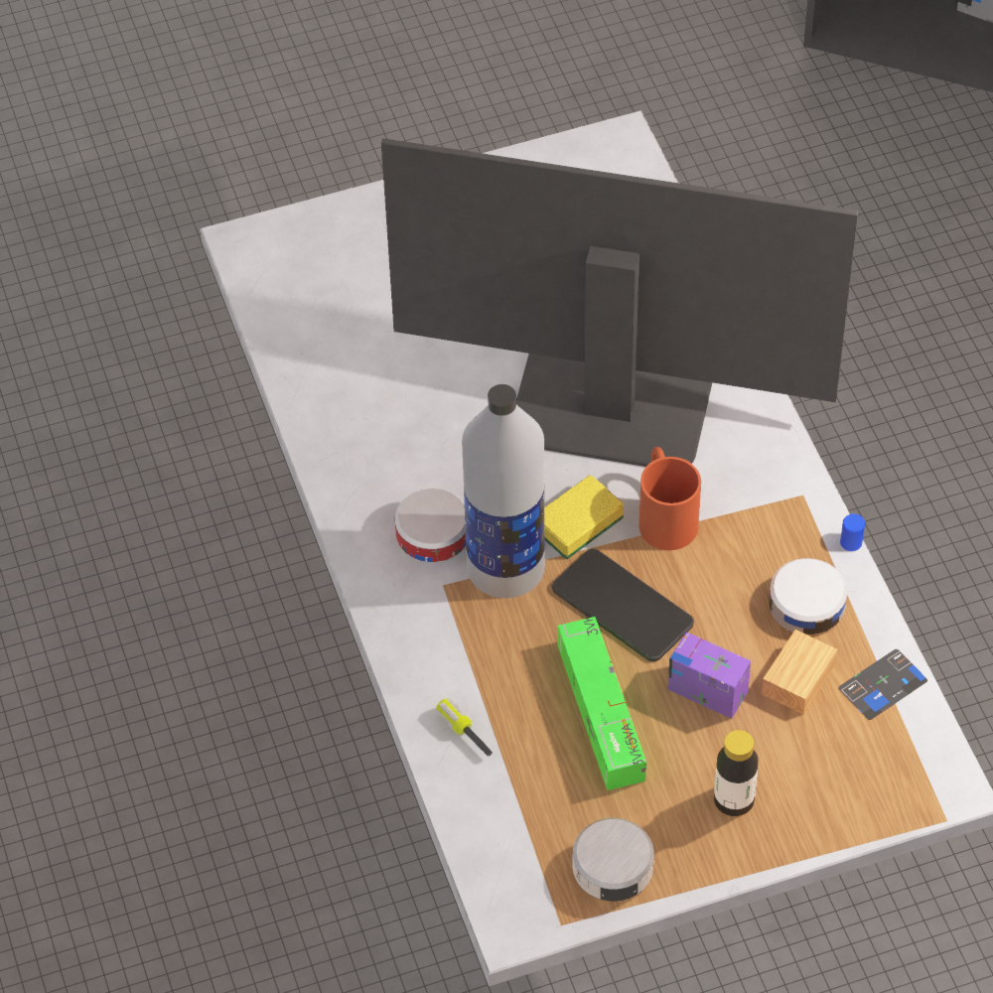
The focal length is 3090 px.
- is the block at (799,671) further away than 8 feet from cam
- Yep.
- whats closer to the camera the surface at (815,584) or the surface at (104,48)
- The surface at (815,584).
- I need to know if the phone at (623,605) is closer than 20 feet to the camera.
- Yep.
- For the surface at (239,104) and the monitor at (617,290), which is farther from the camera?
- The surface at (239,104).
